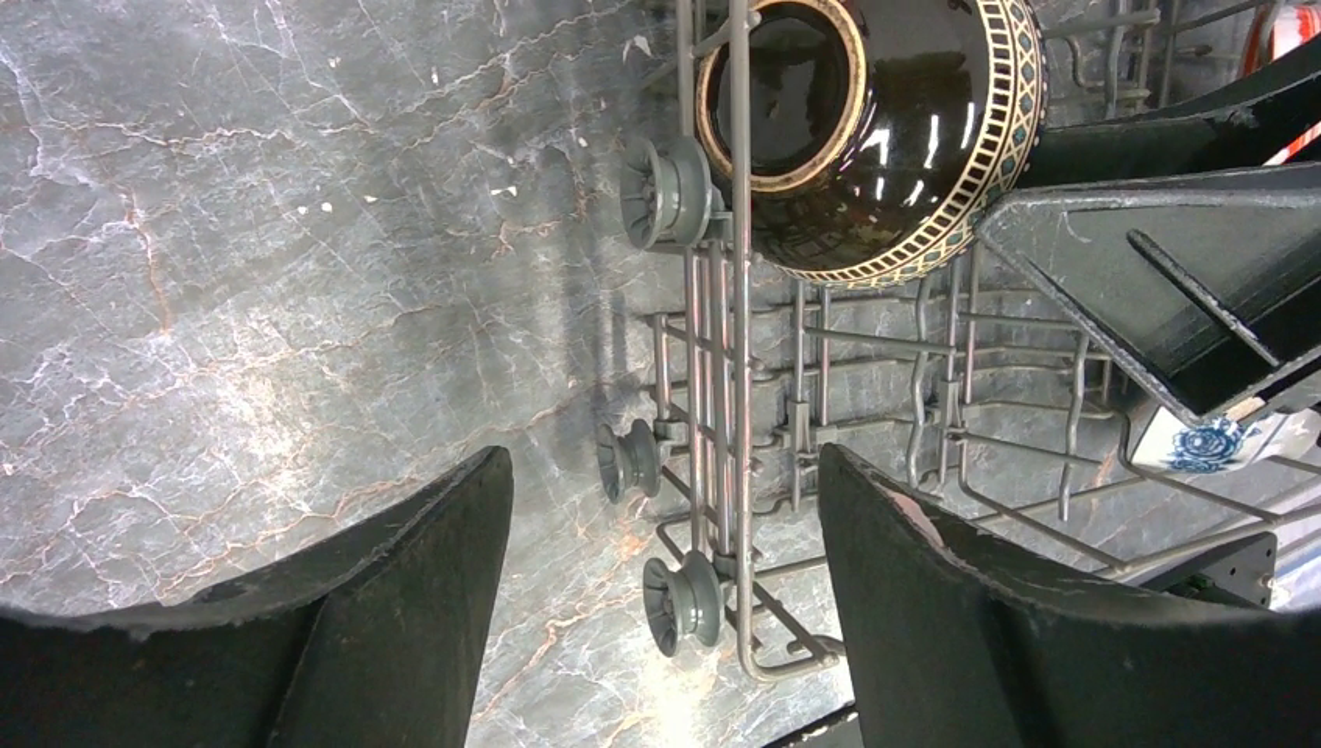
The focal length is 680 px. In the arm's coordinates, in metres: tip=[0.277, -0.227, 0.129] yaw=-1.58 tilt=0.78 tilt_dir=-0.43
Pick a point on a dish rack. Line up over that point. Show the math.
Dish rack: at (695, 451)
Going straight down, the gripper lands at: (548, 372)
Gap right in the picture ≈ 0.038 m
Gap up in the picture ≈ -0.022 m
Picture right, in the arm's axes = (cos(yaw), sin(yaw)) = (cos(-1.58), sin(-1.58)) = (-0.009, -1.000)
Picture up, in the arm's axes = (-sin(yaw), cos(yaw)) = (1.000, -0.009)
Move = gap right × picture right + gap up × picture up = 0.038 × (-0.009, -1.000) + (-0.022) × (1.000, -0.009) = (-0.022, -0.038) m
Target = tip + move = (0.277, -0.227) + (-0.022, -0.038) = (0.255, -0.265) m
Distance to move = √((-0.022)² + (-0.038)²) = 0.044 m
Lined up to begin with (within 0.02 m)? 0.044 ≥ 0.02, so no
